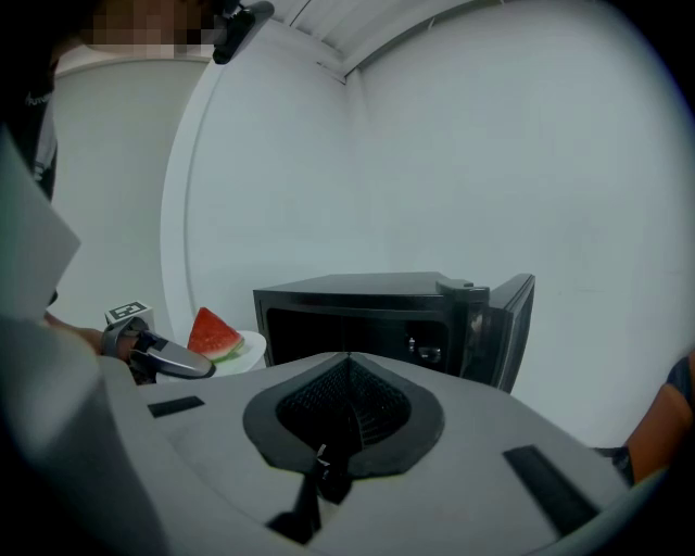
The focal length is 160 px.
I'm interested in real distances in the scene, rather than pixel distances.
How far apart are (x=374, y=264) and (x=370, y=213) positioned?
0.317 meters

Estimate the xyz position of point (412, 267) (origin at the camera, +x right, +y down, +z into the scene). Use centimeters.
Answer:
(35.2, -4.4, 86.1)

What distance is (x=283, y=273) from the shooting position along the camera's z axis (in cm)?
72.7

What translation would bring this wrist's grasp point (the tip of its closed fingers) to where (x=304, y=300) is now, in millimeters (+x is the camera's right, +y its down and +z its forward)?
(-52, -20, 111)

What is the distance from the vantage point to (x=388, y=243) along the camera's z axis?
92.9 cm

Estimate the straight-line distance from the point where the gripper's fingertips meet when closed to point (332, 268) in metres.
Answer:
0.802

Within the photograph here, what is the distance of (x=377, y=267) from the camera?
39.40 inches

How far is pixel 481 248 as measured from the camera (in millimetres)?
611

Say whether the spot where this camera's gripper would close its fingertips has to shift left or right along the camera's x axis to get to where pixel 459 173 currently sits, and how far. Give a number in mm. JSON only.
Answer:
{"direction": "right", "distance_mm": 530}

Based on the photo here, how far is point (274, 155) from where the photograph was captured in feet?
2.200

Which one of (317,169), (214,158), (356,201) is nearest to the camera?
(214,158)

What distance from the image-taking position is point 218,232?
546 millimetres

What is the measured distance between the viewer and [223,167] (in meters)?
0.529

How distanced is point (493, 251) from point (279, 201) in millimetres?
1005

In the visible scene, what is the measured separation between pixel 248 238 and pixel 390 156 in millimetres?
877

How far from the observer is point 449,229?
2.296 feet

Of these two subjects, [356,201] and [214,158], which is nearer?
[214,158]

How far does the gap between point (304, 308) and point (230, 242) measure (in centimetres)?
58.0

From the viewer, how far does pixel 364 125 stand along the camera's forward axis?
2.840 feet

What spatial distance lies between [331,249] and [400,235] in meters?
0.389

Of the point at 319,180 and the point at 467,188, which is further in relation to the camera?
the point at 319,180

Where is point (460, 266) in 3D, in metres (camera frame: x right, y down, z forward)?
(0.544, -0.044, 0.695)

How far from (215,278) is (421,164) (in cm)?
109.5

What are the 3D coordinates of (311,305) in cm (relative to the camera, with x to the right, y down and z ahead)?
(-4.9, 4.0, 21.4)

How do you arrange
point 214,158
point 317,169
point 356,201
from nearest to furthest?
point 214,158
point 317,169
point 356,201

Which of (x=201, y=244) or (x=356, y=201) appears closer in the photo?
(x=201, y=244)
